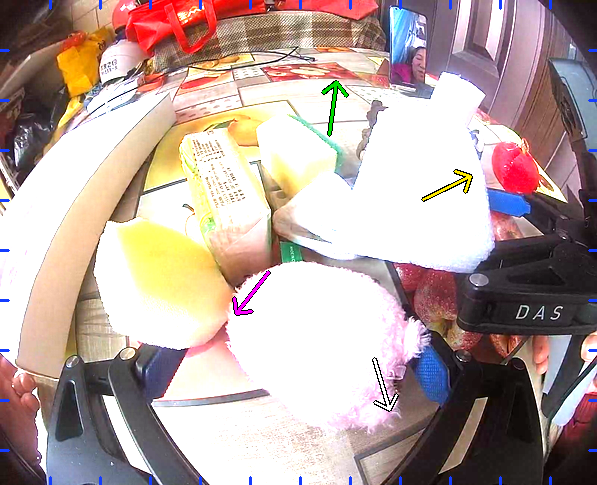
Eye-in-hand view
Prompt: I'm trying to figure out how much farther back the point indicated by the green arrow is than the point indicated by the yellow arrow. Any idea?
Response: Approx. 8.8 inches.

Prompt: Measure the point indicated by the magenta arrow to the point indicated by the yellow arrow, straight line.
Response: Approx. 4.1 inches.

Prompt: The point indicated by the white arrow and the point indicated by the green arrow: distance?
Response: Approx. 15.3 inches.

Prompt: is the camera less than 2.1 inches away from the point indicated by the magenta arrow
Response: No.

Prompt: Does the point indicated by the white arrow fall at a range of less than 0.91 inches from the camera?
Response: No.

